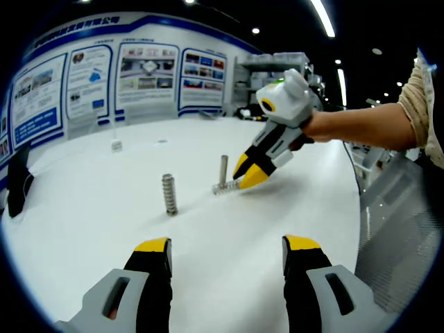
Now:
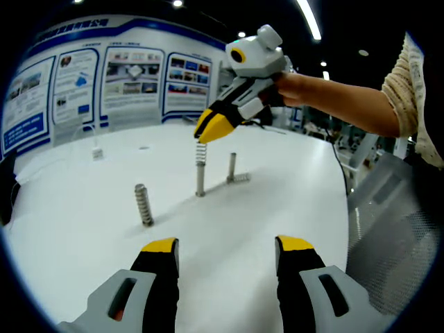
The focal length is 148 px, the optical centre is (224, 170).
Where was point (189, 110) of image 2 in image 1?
[205, 105]
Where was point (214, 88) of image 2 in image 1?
[229, 84]
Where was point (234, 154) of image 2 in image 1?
hidden
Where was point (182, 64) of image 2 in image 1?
[196, 60]
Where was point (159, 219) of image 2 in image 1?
[182, 210]
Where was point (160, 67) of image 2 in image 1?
[175, 63]
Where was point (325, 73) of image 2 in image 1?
[339, 70]
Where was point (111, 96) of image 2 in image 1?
[126, 91]
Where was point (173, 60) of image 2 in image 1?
[187, 55]
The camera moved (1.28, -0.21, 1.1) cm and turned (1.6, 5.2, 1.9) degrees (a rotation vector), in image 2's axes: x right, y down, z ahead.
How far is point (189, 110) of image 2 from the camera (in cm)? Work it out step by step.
Same point in image 1: (205, 105)
Lens distortion: small
Corrected for the turn = (205, 105) rotated by (-1.6, -5.2, -1.9) degrees = (189, 110)
Shift in x = 189 − 189 = 0 px, too small to triangulate
Depth by eye ≈ 242.0 cm
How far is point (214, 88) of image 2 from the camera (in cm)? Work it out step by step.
Same point in image 1: (229, 84)
Lens distortion: too large to triangulate
Depth by eye ≈ 263.4 cm
